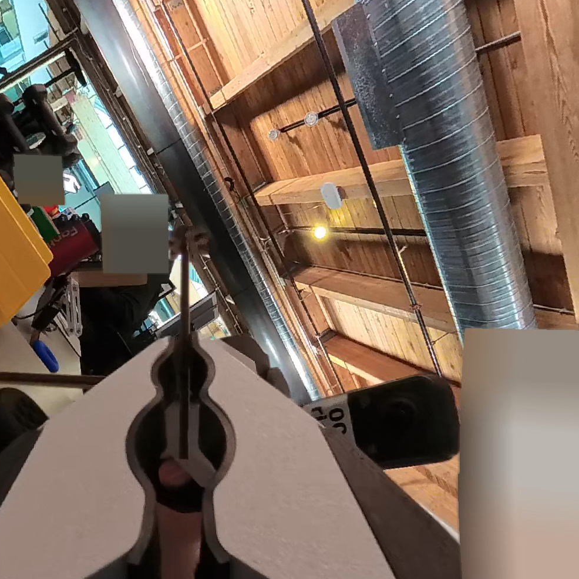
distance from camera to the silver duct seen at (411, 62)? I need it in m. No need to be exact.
2.66 metres
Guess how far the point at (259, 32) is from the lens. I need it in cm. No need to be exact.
531 centimetres
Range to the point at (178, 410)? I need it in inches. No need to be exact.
6 inches
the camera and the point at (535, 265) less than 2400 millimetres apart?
No
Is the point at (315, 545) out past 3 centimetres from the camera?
Yes
